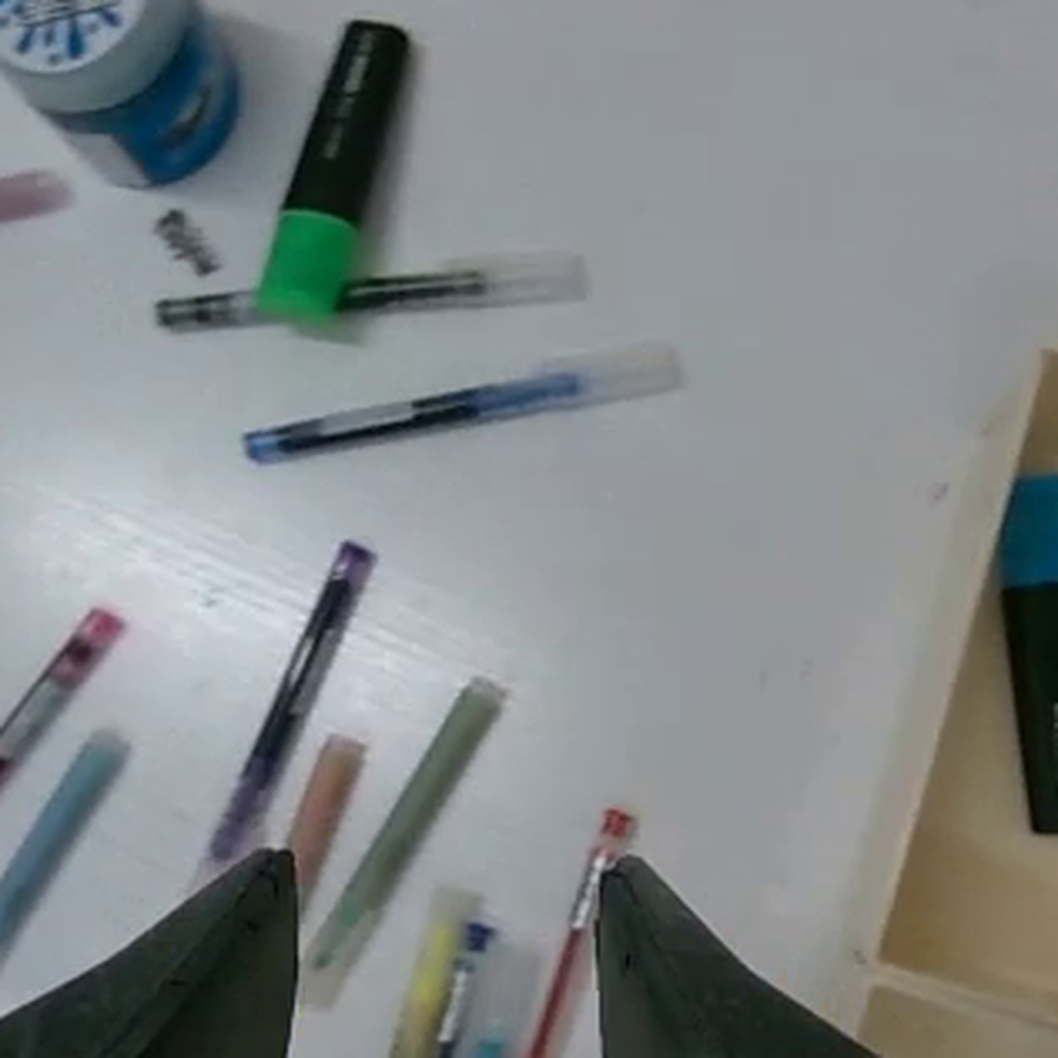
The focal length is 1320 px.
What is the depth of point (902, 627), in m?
0.403
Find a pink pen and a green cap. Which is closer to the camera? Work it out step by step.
Pink pen: at (21, 195), depth ≈ 45.8 cm
Green cap: at (313, 246), depth ≈ 41.6 cm
Comparison: 41.6 < 45.8
Answer: green cap
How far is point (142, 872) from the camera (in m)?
0.435
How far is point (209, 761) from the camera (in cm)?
43.4
